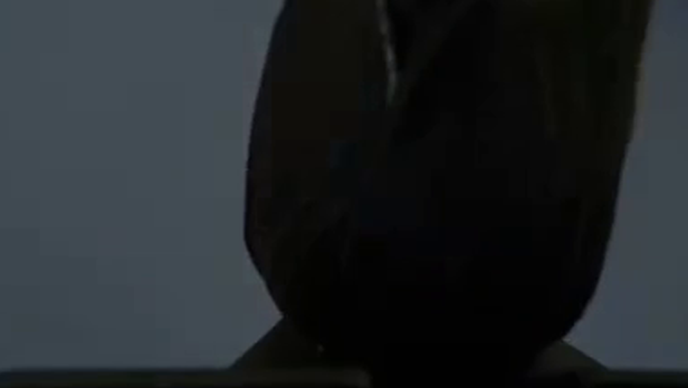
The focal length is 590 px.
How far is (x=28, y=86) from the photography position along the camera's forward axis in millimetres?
314

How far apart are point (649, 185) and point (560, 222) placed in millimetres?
403

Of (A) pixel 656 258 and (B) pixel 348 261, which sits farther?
(A) pixel 656 258

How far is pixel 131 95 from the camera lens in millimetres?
330

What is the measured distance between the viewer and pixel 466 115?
62mm

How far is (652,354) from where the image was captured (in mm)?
369

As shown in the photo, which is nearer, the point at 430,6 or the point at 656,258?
the point at 430,6

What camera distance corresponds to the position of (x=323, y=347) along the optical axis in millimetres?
64

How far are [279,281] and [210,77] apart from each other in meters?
0.294

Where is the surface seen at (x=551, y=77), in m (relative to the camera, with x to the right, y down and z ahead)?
(0.022, -0.012, 0.061)

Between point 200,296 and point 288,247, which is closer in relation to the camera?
point 288,247

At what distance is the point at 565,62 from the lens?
0.202 ft

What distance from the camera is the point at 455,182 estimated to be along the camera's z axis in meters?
0.064

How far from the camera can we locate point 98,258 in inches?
11.59

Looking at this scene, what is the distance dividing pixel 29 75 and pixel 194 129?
0.310 feet

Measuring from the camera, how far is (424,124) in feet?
0.208

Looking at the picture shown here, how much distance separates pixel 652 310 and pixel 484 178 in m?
0.373

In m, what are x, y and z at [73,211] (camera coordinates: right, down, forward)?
(-0.139, 0.009, 0.298)

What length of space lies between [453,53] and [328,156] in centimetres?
1.9

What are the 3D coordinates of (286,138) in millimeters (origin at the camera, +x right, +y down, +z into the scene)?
(-7, -7, 73)

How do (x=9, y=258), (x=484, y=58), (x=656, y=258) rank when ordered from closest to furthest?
1. (x=484, y=58)
2. (x=9, y=258)
3. (x=656, y=258)

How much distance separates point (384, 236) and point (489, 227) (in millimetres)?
12

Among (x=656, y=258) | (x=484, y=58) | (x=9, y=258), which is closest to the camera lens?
(x=484, y=58)
